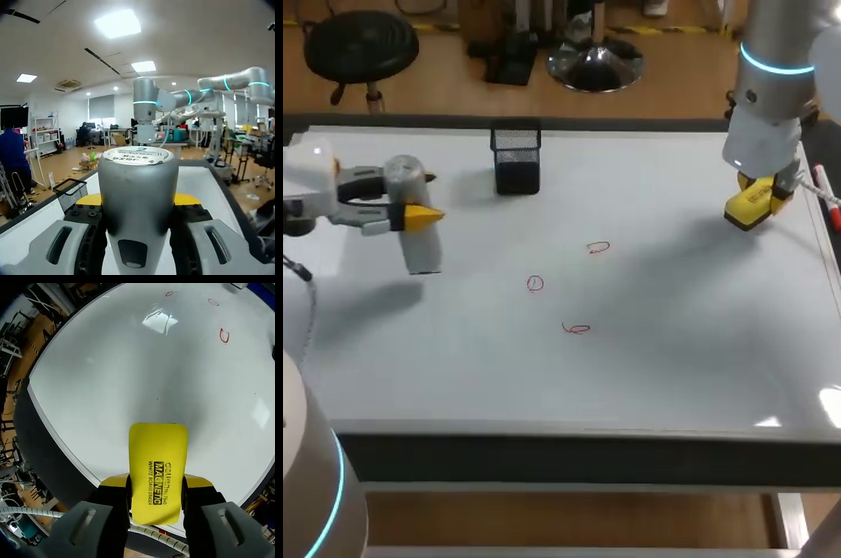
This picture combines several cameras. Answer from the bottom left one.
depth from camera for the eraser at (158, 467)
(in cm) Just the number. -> 8.4
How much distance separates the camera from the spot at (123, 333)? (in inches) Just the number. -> 6.5
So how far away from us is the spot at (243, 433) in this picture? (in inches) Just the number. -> 5.4
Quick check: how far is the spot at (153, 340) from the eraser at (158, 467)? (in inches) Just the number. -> 6.9
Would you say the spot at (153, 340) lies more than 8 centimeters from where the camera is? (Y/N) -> Y
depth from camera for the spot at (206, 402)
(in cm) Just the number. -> 14.9
